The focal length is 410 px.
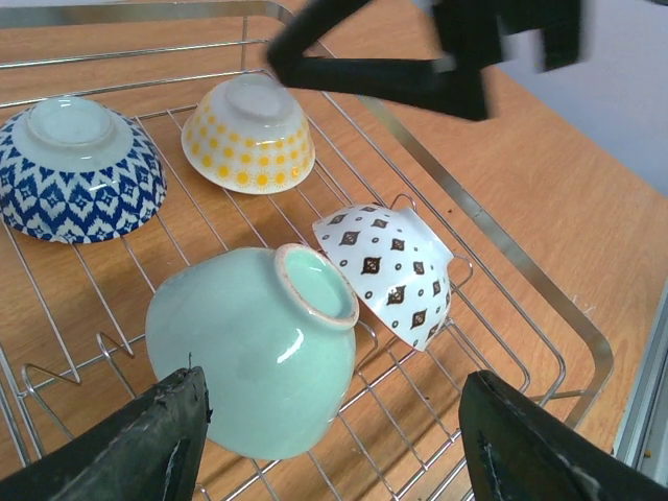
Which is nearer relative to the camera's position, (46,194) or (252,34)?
(46,194)

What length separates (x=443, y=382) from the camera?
333 millimetres

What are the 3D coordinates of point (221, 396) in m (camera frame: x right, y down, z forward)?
(-0.047, 0.064, 0.176)

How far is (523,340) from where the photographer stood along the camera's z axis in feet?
1.26

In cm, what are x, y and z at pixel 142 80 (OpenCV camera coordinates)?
(-19.8, -17.5, 42.6)

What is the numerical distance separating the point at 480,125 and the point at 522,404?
0.58 metres

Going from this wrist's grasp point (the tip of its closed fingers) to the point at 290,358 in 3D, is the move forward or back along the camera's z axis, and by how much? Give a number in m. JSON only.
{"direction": "forward", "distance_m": 0.087}

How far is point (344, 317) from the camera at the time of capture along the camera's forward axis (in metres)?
0.20

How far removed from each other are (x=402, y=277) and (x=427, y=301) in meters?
0.02

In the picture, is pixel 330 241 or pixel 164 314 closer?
pixel 164 314

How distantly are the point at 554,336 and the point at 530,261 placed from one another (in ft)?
0.54

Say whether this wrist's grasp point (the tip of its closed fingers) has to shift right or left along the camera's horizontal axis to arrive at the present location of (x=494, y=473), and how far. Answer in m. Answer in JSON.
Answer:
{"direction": "right", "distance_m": 0.031}

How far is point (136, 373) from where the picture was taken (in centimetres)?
26.8

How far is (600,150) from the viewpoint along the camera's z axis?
66.1 cm

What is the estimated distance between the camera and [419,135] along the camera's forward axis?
0.52 metres

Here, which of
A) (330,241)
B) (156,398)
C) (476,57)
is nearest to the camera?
(156,398)

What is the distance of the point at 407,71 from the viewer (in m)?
0.14

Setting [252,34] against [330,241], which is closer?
[330,241]

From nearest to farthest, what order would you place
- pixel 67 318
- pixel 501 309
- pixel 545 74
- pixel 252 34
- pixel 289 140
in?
pixel 67 318 → pixel 289 140 → pixel 501 309 → pixel 252 34 → pixel 545 74

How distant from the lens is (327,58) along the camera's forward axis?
0.15 m

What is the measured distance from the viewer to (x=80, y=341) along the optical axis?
268mm

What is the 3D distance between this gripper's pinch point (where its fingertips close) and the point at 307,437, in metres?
0.12

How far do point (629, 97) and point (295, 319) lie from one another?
0.74 m

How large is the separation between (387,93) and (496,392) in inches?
4.29

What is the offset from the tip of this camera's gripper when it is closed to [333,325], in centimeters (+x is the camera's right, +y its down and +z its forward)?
(0.1, 0.2, 9.4)

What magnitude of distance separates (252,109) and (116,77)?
0.623ft

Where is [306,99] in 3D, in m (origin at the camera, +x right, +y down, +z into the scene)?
(-0.029, -0.178, 0.492)
